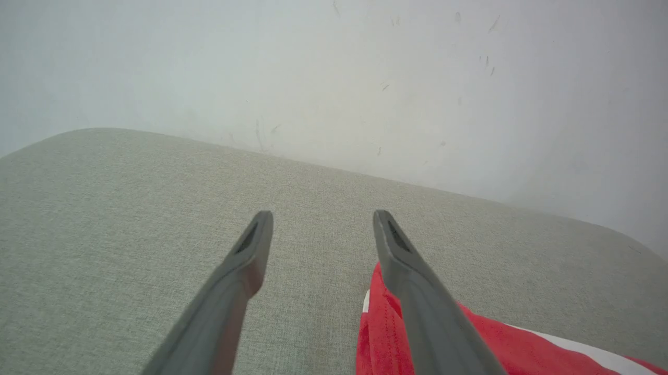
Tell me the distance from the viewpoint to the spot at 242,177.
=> Looks like 33.5 cm.
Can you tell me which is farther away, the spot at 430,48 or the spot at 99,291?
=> It would be the spot at 430,48.
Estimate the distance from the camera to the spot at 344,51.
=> I'd say 45.6 cm.
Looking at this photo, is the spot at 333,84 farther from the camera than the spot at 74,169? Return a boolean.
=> true
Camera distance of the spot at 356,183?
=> Depth: 38.9 cm.
